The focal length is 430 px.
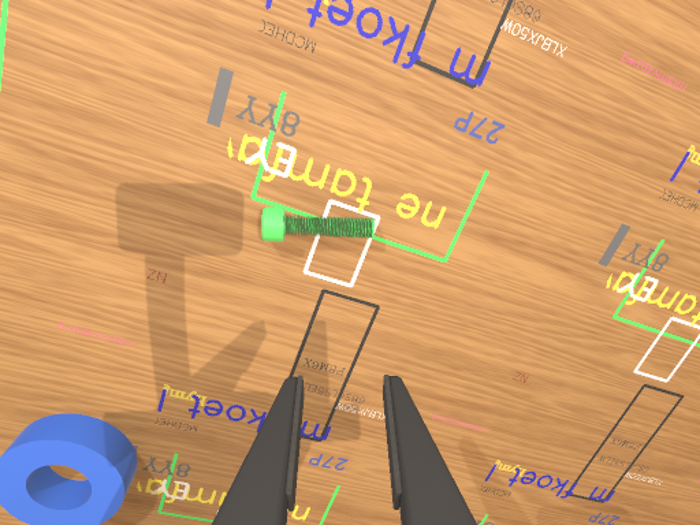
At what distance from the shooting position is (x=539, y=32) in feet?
0.60

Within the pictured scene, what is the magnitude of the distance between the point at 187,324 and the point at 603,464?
0.28m

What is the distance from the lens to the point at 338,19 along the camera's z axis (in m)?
0.17

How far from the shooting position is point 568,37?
0.18m

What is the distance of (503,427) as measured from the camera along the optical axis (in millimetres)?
263

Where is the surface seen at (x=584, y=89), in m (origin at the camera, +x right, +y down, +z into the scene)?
(0.106, -0.078, 0.194)

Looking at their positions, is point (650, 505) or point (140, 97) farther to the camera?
point (650, 505)

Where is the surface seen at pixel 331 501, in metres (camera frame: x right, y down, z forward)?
(-0.012, 0.152, 0.273)

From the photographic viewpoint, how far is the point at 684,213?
221 mm

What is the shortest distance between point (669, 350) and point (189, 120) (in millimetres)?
289

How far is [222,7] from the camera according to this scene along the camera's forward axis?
169 mm

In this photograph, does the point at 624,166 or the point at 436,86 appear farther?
the point at 624,166

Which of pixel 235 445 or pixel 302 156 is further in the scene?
pixel 235 445

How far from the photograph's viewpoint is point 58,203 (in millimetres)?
190

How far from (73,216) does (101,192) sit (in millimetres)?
18

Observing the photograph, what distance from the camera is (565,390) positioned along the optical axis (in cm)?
25.7

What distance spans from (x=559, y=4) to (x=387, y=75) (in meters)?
0.08

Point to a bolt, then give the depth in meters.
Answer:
(335, 226), 0.195 meters
